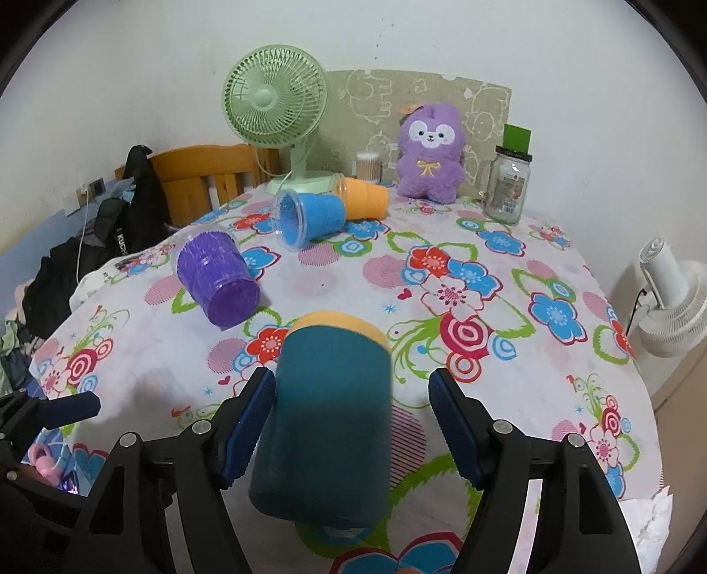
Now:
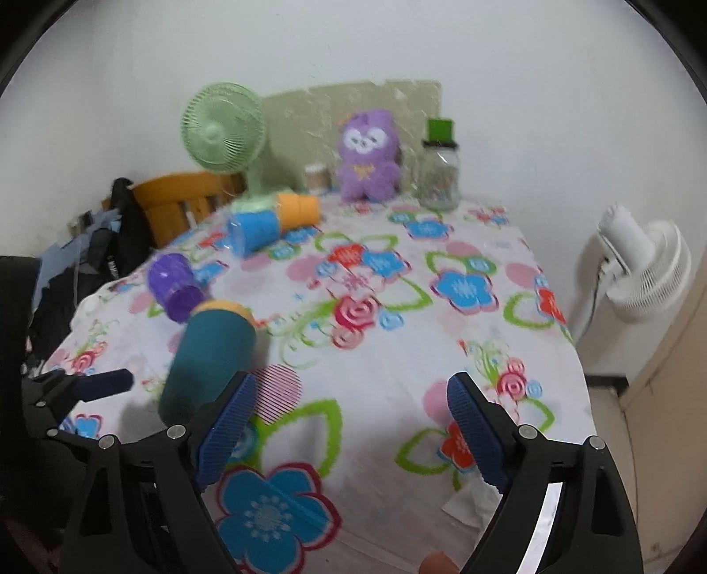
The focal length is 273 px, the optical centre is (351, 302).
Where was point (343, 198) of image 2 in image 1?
[400, 192]
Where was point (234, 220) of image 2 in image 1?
[298, 200]
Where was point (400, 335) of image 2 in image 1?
[518, 367]
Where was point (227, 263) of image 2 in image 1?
[278, 252]
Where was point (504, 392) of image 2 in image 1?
[607, 429]
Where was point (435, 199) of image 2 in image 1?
[502, 210]
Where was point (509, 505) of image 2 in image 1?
on the gripper
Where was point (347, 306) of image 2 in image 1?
[453, 326]
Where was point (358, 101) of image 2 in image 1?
[424, 92]
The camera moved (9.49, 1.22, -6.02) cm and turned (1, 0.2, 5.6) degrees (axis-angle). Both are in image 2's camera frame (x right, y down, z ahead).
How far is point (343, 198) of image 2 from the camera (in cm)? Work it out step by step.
In image 1: (400, 192)
Lens distortion: too large to triangulate
Depth by eye ≈ 58.2 cm
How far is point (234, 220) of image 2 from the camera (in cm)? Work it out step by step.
In image 1: (298, 200)
Lens distortion: too large to triangulate
Depth by eye ≈ 35.7 cm
